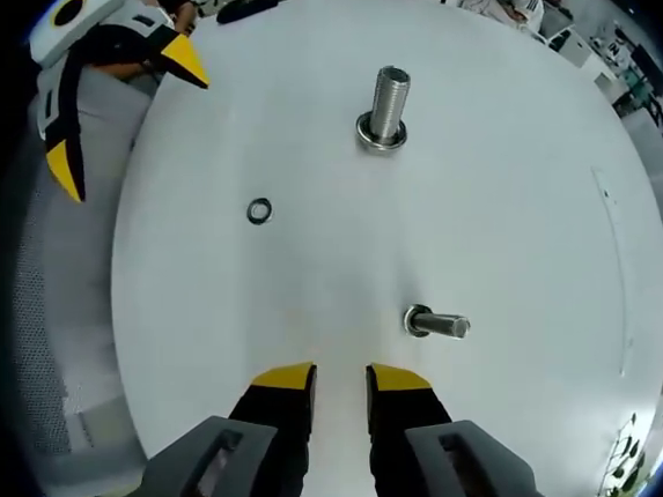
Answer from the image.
- Check which of pixel (x=160, y=260) and the small bolt at (x=437, y=321) is farther from the camera.
[A] the small bolt at (x=437, y=321) [B] pixel (x=160, y=260)
- [B] pixel (x=160, y=260)
- How far do you reckon the small bolt at (x=437, y=321) is from pixel (x=234, y=369)?
[A] 4.9 inches [B] 2.7 inches
- [A] 4.9 inches
- What's the camera depth reading for pixel (x=538, y=274)?
[A] 12.5 inches [B] 5.7 inches
- [B] 5.7 inches
- From the camera, how far is pixel (x=332, y=386)?
[A] 13.8 inches [B] 8.5 inches [C] 22.5 inches [D] 5.2 inches
- [D] 5.2 inches
- Please report the distance between the lens and pixel (x=465, y=377).
[A] 7.5 inches [B] 5.1 inches [C] 3.5 inches
- [B] 5.1 inches
